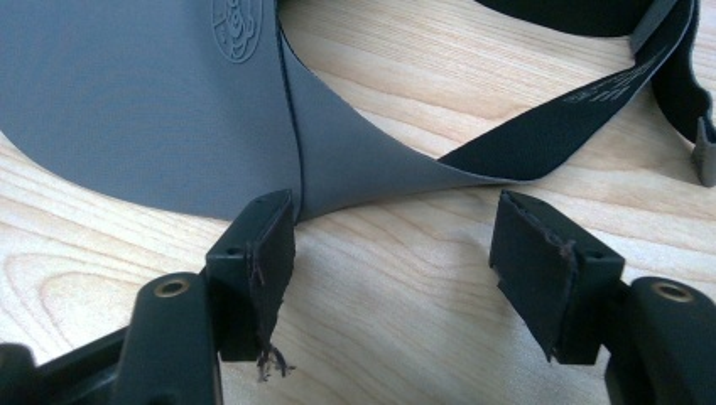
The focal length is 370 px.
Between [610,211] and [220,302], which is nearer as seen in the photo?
[220,302]

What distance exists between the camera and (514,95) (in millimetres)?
141

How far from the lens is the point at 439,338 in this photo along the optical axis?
9.8 cm

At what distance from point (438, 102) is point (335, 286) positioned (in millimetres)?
80

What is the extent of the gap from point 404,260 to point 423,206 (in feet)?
0.064

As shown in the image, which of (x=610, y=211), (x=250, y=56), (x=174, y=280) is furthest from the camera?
(x=610, y=211)

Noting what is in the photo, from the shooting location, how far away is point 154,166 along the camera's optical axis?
0.117 meters

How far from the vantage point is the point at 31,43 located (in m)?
0.123

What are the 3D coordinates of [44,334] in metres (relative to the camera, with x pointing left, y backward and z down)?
(0.085, -0.099, 0.036)

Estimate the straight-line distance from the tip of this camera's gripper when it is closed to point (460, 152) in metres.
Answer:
0.036

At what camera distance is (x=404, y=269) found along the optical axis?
10.7 centimetres

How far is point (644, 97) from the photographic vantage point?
0.451 feet

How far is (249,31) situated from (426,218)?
2.84 inches

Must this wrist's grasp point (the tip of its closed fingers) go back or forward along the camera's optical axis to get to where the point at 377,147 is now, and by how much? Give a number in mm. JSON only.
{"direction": "back", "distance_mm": 20}

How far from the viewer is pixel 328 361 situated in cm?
9.5

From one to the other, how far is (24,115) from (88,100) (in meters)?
0.027

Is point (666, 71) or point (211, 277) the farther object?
point (666, 71)

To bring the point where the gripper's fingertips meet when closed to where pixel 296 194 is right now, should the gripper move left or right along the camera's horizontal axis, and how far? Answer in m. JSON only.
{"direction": "left", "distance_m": 0.027}

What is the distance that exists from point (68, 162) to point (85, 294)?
0.049 m

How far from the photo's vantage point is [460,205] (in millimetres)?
117

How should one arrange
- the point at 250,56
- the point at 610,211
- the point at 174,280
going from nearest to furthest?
the point at 174,280 → the point at 250,56 → the point at 610,211

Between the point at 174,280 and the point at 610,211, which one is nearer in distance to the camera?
the point at 174,280

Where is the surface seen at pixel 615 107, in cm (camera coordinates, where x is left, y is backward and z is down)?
(-8.3, -11.7, -3.1)

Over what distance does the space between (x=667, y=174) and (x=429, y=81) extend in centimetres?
8.8

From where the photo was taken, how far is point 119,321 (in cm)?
10.0

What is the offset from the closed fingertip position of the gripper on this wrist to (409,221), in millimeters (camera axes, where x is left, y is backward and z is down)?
(-7, -2, 0)

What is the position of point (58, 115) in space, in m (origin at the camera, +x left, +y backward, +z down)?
(0.102, -0.124, -0.029)
